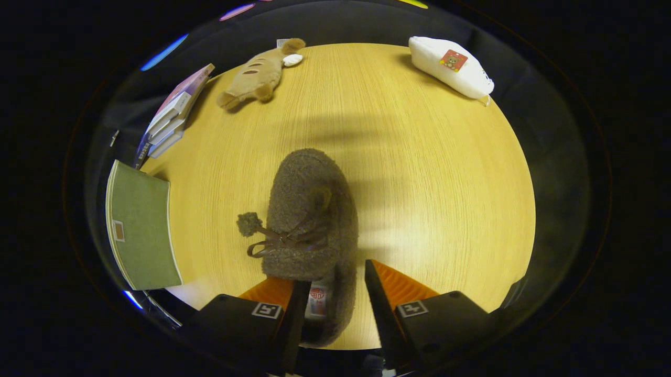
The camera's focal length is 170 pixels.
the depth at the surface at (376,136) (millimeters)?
About 213 mm from the camera.
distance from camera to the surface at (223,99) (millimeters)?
Roughly 212 mm.
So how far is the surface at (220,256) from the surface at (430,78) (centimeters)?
roughly 53 cm
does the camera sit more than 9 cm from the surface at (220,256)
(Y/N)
Y
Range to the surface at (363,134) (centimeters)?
The depth is 22 cm.
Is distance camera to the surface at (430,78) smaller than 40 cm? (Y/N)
Y
